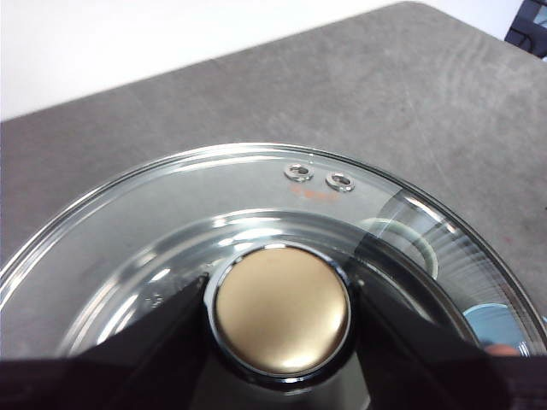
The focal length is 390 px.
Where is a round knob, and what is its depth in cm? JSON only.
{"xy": [282, 305], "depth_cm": 10.6}
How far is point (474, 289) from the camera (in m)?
0.163
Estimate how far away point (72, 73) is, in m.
0.552
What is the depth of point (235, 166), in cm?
19.9
